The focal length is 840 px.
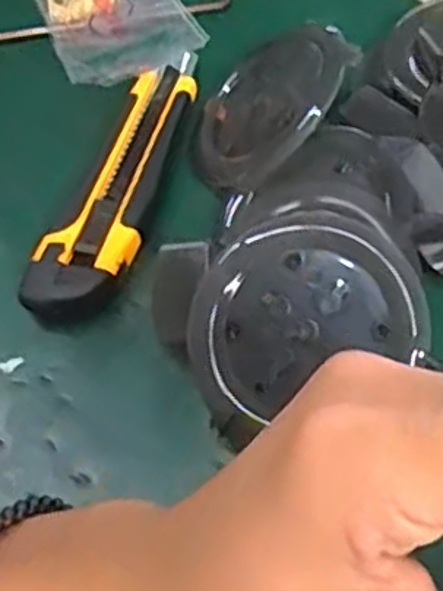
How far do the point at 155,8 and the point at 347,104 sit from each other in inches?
4.80

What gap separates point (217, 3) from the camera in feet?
1.501

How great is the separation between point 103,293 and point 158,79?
123mm

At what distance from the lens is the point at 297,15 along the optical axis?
0.452 m

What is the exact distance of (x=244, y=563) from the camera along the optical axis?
0.172m

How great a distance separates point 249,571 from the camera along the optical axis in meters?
0.171

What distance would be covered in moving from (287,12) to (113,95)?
0.114m

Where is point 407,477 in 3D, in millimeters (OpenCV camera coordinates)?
(33, 32, 148)

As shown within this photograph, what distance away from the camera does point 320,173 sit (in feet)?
1.178

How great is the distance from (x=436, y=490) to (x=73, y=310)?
236 millimetres

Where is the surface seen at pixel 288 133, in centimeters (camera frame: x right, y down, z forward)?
(2.9, -6.9, 35.3)

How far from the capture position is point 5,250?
39.0 centimetres

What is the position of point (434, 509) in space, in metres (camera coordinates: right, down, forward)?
(0.038, 0.037, 0.146)

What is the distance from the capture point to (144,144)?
0.399 m

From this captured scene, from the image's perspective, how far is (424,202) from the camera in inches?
13.40

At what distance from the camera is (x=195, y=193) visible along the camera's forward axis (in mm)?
394
